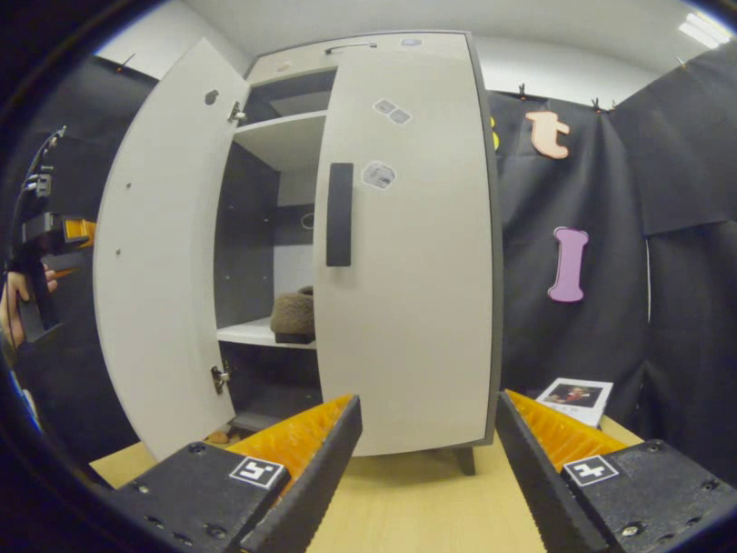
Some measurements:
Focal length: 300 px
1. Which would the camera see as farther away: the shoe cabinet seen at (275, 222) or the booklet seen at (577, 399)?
shoe cabinet
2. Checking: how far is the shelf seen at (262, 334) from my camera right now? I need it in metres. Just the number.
0.501
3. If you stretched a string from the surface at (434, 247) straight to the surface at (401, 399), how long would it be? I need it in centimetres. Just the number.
24.2
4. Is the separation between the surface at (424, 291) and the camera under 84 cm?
Yes
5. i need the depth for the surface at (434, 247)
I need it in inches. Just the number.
15.0
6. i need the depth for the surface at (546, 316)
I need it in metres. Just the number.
0.822
